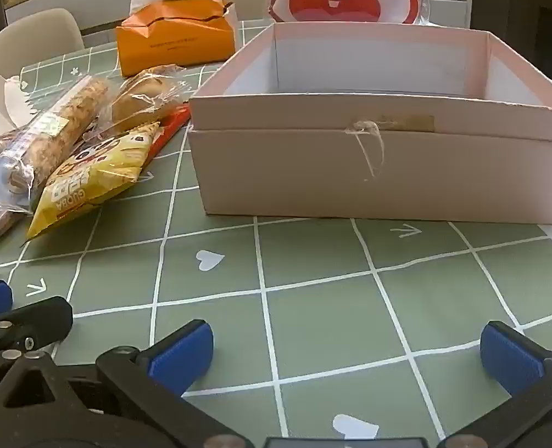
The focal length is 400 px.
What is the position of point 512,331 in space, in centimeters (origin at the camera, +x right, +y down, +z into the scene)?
(7.3, 3.4, 10.9)

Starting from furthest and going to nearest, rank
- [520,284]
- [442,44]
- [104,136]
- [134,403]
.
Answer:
[442,44] → [104,136] → [520,284] → [134,403]

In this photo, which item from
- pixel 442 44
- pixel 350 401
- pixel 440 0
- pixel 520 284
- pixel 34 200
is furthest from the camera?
pixel 440 0

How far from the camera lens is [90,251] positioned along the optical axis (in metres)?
0.21

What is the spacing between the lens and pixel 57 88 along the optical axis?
0.53 meters

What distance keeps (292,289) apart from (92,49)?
1.944 ft

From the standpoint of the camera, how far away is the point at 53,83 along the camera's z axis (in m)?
0.56

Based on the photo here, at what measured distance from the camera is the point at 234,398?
136mm

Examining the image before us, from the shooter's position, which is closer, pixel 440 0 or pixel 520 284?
pixel 520 284

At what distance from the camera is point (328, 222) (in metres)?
0.21

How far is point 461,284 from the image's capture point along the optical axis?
163 mm

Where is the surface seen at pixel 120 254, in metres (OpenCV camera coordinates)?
(-0.084, 0.016, 0.209)

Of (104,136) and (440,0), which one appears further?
(440,0)

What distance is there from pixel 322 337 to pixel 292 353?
13 millimetres

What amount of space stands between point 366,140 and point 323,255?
0.06 meters

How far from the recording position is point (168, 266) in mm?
197

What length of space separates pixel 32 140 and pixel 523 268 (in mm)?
306

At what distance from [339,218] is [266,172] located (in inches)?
1.77

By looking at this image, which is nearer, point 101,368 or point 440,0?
point 101,368

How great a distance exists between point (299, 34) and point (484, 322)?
28.3 cm

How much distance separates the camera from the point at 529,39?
74.32 inches

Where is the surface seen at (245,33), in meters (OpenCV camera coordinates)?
(-0.054, -0.283, 0.565)

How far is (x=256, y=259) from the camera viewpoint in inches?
7.58
